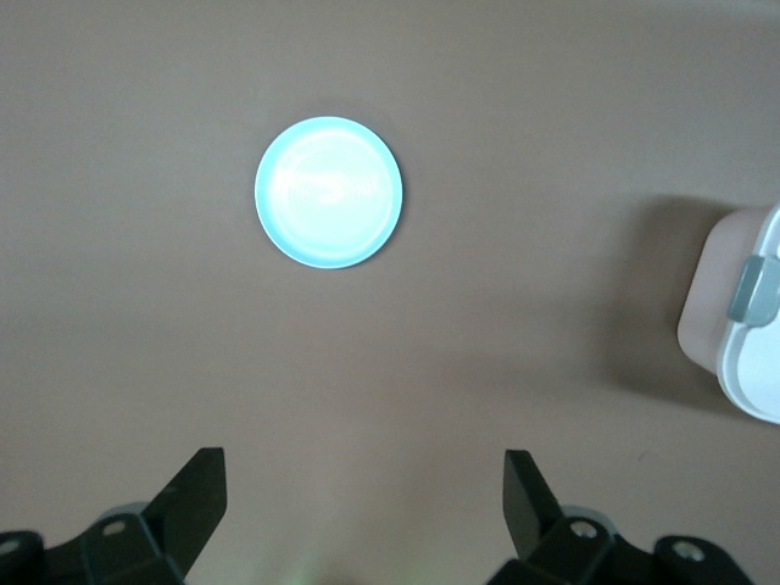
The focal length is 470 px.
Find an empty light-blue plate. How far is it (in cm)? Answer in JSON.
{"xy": [328, 191], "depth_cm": 59.5}
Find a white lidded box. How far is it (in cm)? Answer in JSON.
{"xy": [746, 323], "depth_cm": 44.0}
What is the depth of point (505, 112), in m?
0.576
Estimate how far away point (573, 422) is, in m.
0.627
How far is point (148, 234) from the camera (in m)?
0.626
